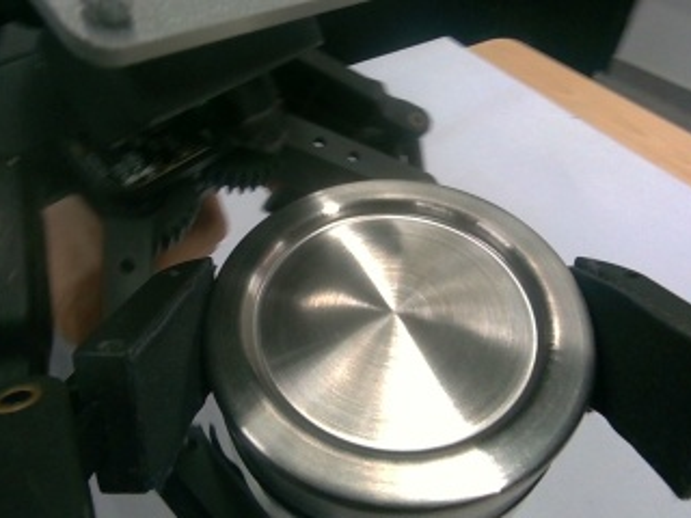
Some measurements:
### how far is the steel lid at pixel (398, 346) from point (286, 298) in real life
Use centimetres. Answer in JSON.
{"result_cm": 2.1}

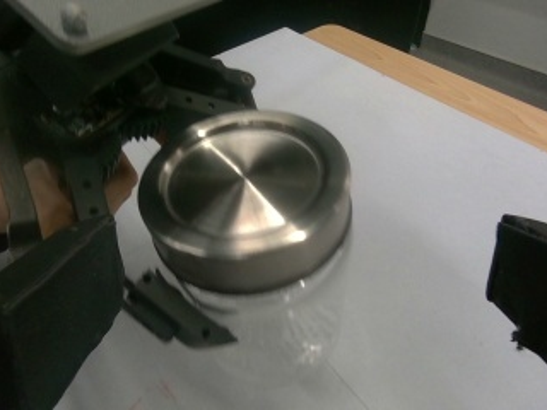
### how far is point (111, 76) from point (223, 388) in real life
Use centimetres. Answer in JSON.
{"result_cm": 20.0}

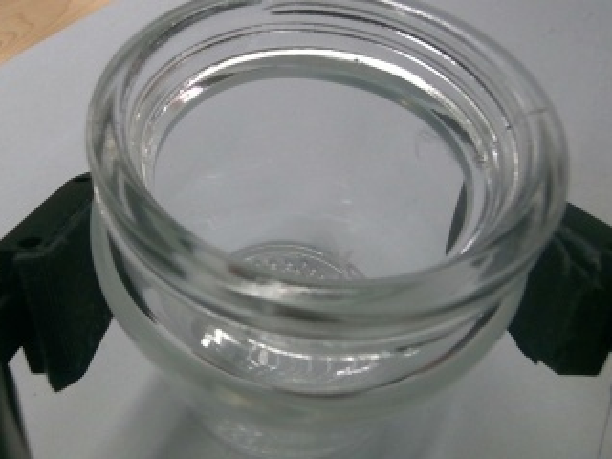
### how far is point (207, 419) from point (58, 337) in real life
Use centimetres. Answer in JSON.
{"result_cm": 5.9}

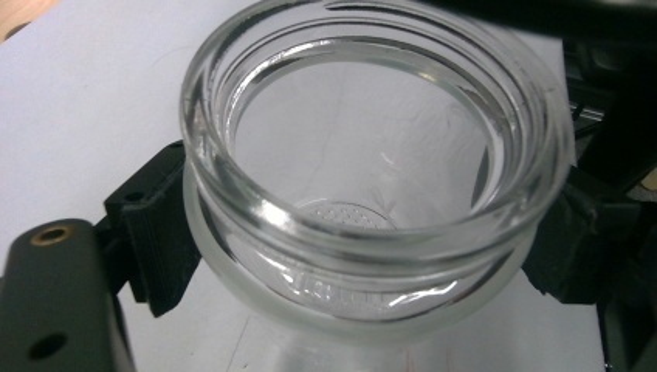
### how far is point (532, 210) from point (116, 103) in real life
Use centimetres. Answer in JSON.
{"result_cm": 30.0}

